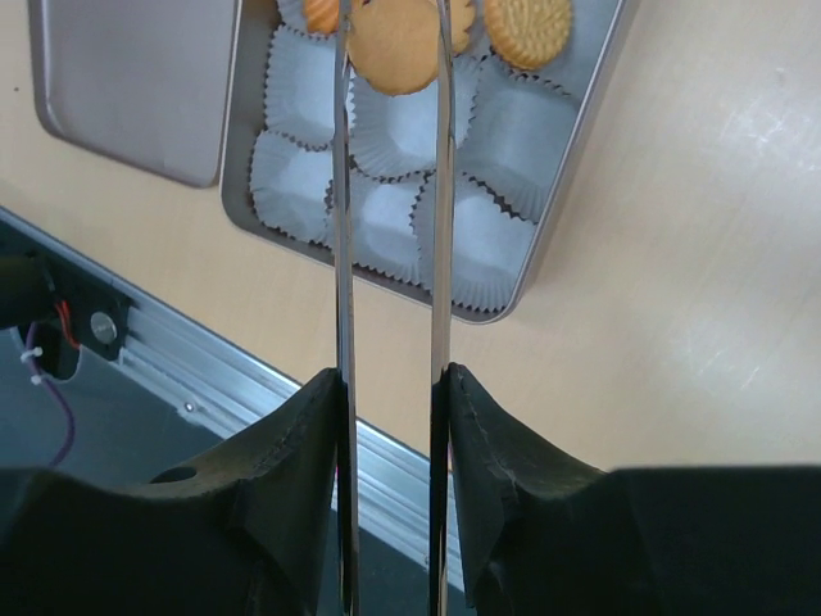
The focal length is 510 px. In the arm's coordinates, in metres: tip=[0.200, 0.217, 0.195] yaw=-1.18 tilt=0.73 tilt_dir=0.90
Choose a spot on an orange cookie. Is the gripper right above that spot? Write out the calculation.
Orange cookie: at (529, 31)
Spot straight below the gripper: (515, 282)
Offset right in the picture ≈ 0.009 m
Offset up in the picture ≈ 0.123 m
Picture right, in the arm's axes = (cos(yaw), sin(yaw)) = (cos(-1.18), sin(-1.18)) = (0.381, -0.925)
Picture up, in the arm's axes = (-sin(yaw), cos(yaw)) = (0.925, 0.381)
Move = offset right × picture right + offset up × picture up = 0.009 × (0.381, -0.925) + 0.123 × (0.925, 0.381) = (0.117, 0.039) m
New position = tip + move = (0.200, 0.217) + (0.117, 0.039) = (0.317, 0.256) m
Distance to move = √(0.117² + 0.039²) = 0.123 m
Lined up (within 0.02 m)? 0.123 ≥ 0.02, so no
